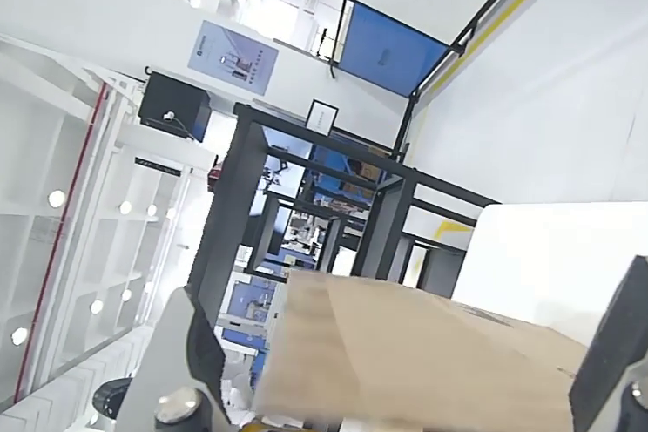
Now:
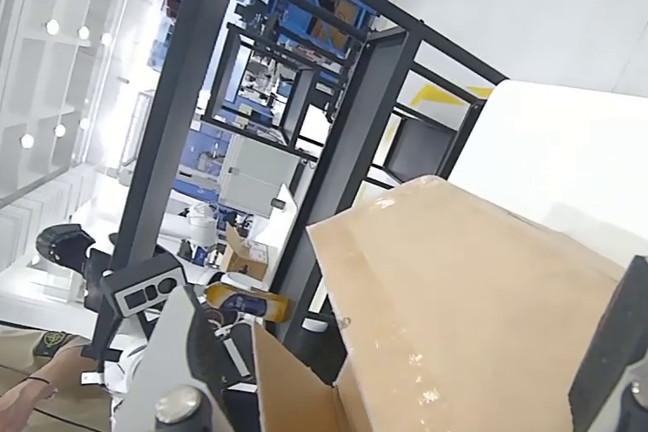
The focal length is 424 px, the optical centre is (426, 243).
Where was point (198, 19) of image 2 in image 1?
[232, 188]
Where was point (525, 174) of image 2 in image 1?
[511, 281]
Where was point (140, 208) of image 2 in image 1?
hidden
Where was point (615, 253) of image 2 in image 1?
hidden
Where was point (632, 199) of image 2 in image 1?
[593, 286]
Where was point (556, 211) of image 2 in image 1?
[537, 309]
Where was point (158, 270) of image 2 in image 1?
hidden
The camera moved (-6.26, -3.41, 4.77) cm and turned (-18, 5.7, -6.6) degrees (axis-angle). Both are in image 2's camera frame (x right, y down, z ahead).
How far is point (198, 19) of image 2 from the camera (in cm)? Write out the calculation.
In image 1: (232, 188)
Lens distortion: too large to triangulate
Depth ≈ 62.5 cm
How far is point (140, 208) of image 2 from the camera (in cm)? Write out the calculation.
In image 1: hidden, so can't triangulate
Depth ≈ 68.3 cm
